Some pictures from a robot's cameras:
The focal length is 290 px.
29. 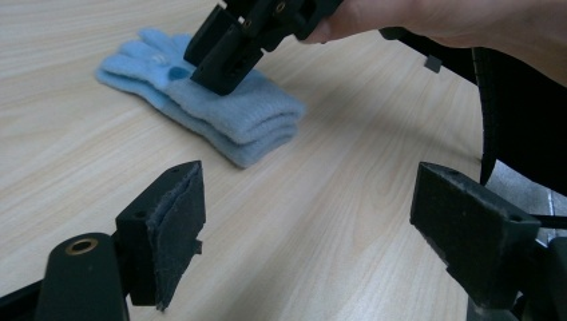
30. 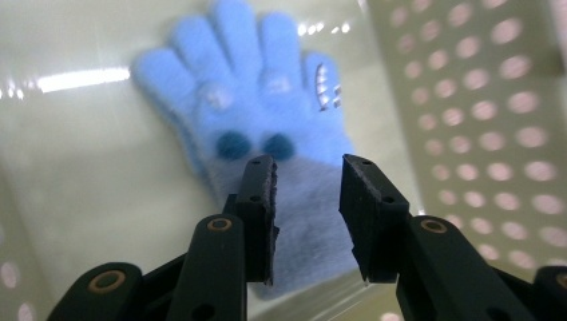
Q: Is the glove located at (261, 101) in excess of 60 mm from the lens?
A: Yes.
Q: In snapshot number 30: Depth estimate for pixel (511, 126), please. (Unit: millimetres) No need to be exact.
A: 127
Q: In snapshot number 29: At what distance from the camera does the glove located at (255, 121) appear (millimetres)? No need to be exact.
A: 170
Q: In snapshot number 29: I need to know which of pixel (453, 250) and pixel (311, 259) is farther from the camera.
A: pixel (311, 259)
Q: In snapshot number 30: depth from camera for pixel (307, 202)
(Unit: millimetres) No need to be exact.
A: 116
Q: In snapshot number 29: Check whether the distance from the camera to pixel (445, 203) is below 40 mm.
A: No.
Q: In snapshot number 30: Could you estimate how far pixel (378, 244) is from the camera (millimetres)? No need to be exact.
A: 71
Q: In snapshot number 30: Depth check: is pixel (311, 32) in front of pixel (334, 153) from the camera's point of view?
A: No.
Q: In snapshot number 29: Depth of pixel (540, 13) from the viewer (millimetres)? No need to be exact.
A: 163
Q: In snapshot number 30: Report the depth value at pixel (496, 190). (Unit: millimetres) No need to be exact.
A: 141
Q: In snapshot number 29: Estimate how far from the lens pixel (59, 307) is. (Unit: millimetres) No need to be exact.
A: 46
